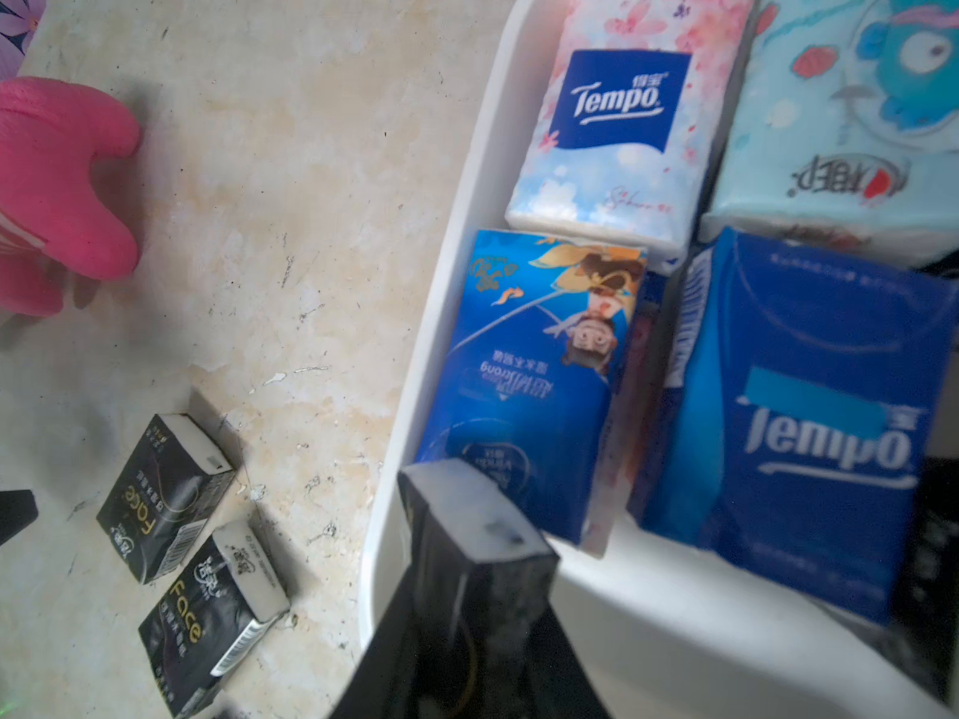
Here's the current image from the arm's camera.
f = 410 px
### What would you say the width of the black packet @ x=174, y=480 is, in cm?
I'd say 4.8 centimetres.

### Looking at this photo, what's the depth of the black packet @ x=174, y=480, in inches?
The black packet @ x=174, y=480 sits about 7.6 inches away.

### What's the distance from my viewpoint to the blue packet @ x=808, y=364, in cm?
Close to 9.1 centimetres.

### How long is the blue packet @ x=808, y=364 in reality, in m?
Somewhere around 0.070 metres.

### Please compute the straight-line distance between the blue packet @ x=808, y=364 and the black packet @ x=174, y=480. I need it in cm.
My estimate is 24.0 centimetres.

